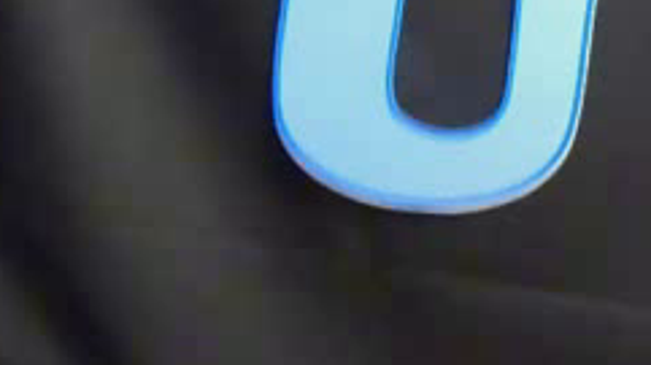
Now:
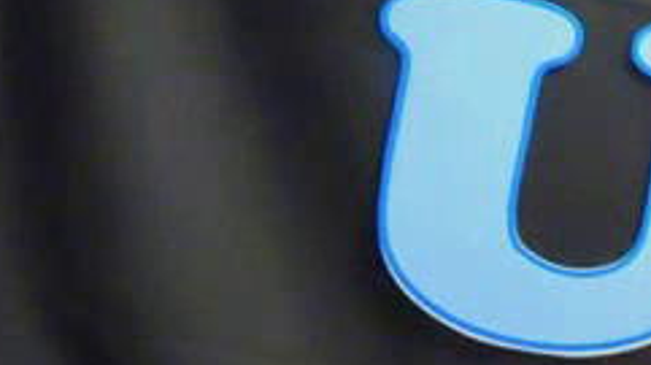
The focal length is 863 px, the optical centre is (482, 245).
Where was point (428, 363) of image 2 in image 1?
[327, 230]
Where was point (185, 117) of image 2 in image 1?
[98, 28]
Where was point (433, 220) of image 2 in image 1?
[321, 98]
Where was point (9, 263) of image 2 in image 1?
out of view
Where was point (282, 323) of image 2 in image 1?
[195, 201]
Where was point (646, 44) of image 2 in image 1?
out of view
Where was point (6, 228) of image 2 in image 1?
out of view
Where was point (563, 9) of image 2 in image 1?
out of view
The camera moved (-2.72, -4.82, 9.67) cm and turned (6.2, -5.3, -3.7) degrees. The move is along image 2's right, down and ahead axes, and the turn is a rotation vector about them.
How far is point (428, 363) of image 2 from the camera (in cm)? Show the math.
Same point in image 1: (327, 230)
Lens distortion: too large to triangulate
Estimated depth: about 67.7 cm
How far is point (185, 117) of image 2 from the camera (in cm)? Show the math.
Same point in image 1: (98, 28)
Lens distortion: too large to triangulate
Estimated depth: about 67.9 cm
